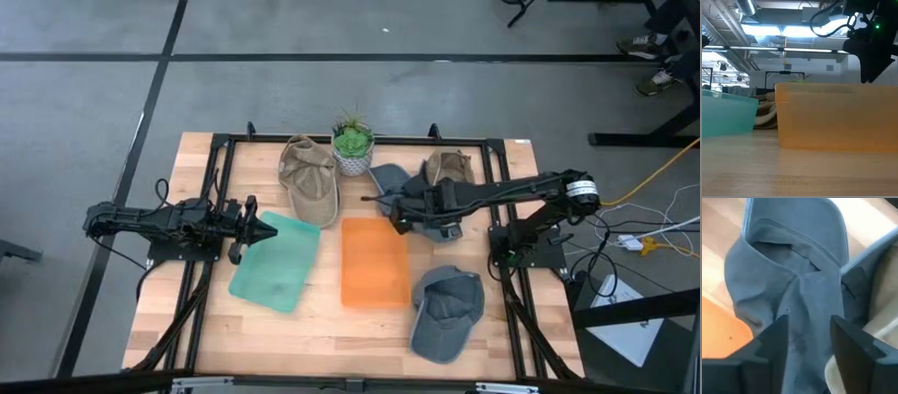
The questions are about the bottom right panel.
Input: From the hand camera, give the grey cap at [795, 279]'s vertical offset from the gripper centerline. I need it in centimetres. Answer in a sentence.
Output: To bring the jaws onto the grey cap at [795, 279] vertically in the wrist view, the gripper should travel 0.7 cm up.
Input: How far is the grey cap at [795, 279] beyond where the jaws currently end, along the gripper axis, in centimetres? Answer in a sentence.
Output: The grey cap at [795, 279] lies ahead of the gripper tips, along the gripper axis, by 7.7 cm.
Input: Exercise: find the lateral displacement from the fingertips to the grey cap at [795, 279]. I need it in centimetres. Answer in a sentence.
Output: To line the gripper up with the grey cap at [795, 279], it needs to move 0.9 cm left.
